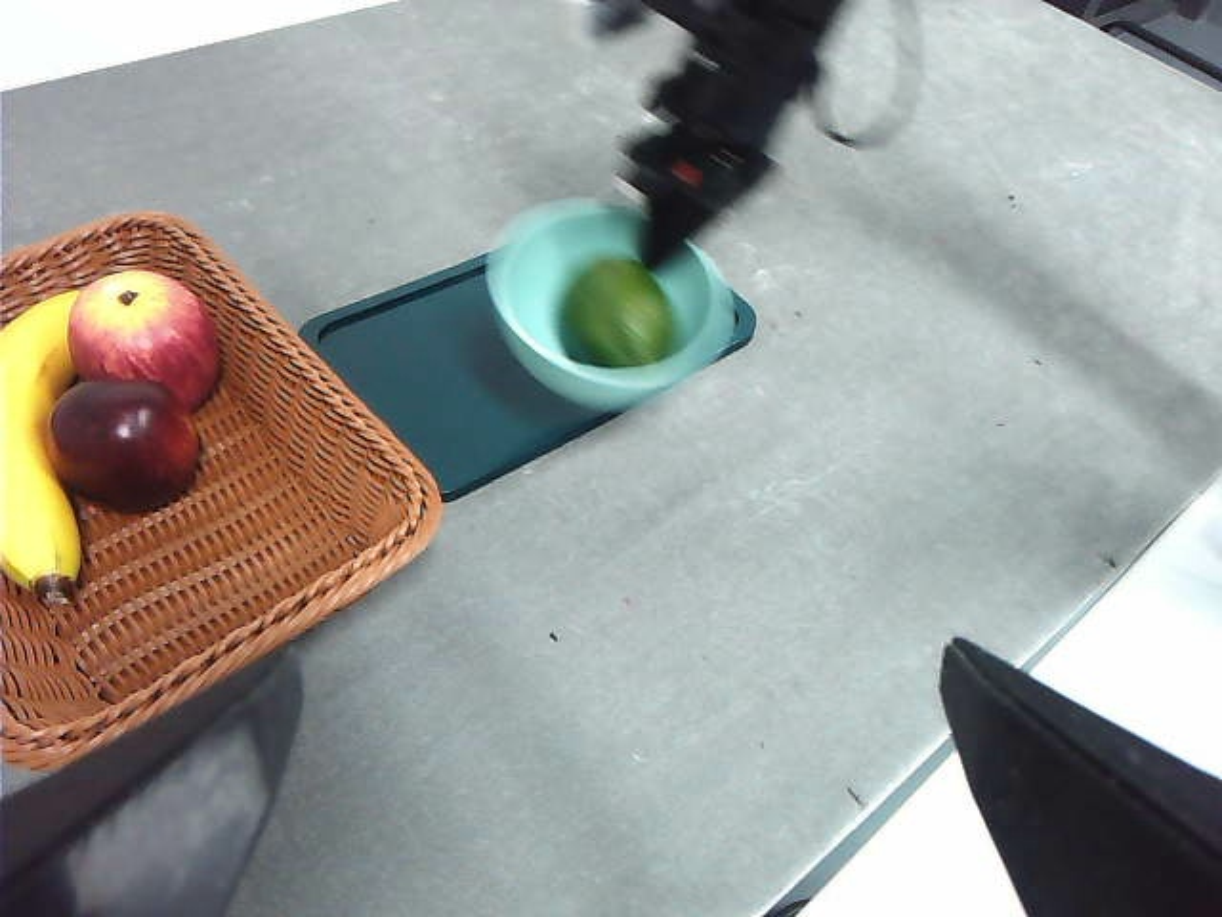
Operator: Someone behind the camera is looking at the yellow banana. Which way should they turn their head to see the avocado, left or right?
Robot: right
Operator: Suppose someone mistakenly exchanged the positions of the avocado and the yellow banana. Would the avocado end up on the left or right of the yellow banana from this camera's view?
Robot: left
